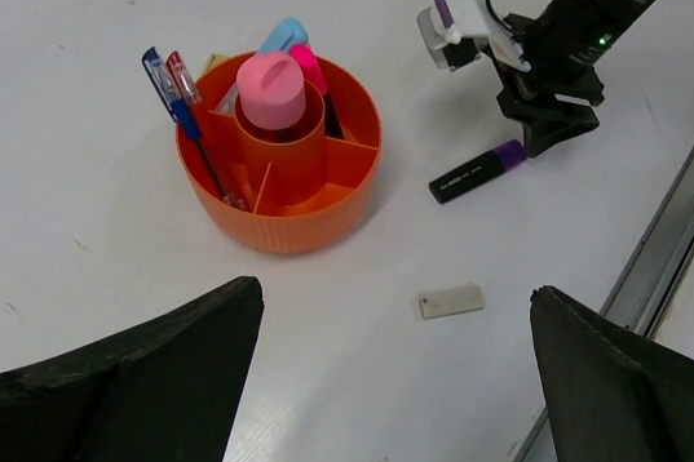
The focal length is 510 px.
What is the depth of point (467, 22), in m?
0.349
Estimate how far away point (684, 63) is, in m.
0.613
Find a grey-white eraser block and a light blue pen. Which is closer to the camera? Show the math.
Grey-white eraser block: at (437, 303), depth ≈ 43.1 cm
Light blue pen: at (288, 32), depth ≈ 35.9 cm
Depths: 35.9 < 43.1
Closer to the camera: light blue pen
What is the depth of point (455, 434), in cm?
40.0
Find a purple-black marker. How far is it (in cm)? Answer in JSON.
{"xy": [493, 164], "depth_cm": 48.8}
